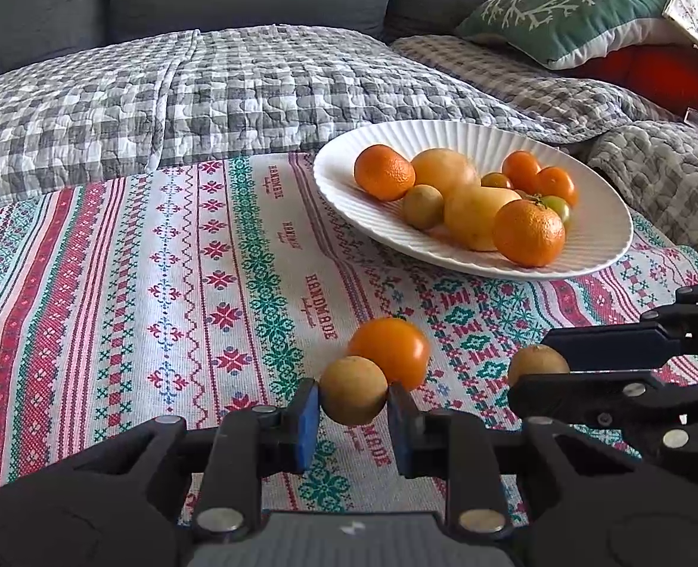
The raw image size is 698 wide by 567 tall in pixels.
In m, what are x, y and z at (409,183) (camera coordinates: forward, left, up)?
(0.267, -0.037, 0.061)

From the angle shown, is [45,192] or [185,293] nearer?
[185,293]

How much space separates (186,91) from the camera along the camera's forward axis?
0.35 meters

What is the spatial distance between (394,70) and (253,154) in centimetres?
19.5

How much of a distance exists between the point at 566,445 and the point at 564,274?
0.426 feet

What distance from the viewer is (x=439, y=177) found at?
272mm

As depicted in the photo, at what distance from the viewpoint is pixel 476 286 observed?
23.9cm

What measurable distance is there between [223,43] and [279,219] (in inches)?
19.51

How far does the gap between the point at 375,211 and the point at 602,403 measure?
181mm

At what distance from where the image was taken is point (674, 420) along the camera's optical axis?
91mm

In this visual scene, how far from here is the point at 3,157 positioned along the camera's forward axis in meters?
0.29

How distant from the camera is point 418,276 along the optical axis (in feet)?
0.79

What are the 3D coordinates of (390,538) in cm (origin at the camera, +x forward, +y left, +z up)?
(5.6, -0.6, -3.7)

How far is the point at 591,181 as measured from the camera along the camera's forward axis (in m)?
0.29

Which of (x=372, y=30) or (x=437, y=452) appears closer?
(x=437, y=452)

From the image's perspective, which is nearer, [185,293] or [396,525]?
[396,525]

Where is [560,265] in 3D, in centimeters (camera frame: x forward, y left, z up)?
(21.5, -11.1, 1.0)

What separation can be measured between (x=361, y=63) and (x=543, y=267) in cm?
34.5

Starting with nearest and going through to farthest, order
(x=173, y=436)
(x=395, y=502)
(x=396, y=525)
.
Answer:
1. (x=396, y=525)
2. (x=173, y=436)
3. (x=395, y=502)

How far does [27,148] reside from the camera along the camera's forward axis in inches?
11.60

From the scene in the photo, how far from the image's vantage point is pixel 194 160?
13.59 inches

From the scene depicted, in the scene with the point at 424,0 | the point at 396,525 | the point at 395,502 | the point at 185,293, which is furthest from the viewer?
the point at 424,0

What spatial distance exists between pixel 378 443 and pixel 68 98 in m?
0.39
